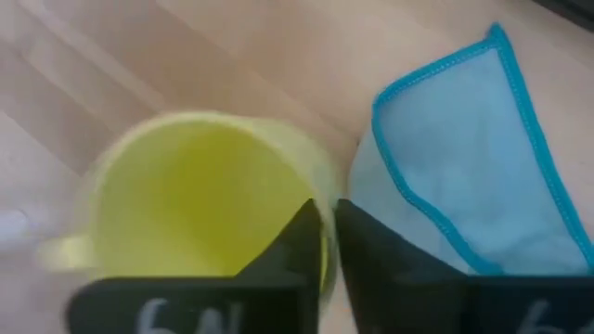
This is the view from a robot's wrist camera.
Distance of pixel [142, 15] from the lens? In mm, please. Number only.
193
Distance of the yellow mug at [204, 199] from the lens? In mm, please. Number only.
145
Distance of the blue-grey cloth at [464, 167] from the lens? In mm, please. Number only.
148
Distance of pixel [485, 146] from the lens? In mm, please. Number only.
144
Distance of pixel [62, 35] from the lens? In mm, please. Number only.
213
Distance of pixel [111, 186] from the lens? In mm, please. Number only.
108
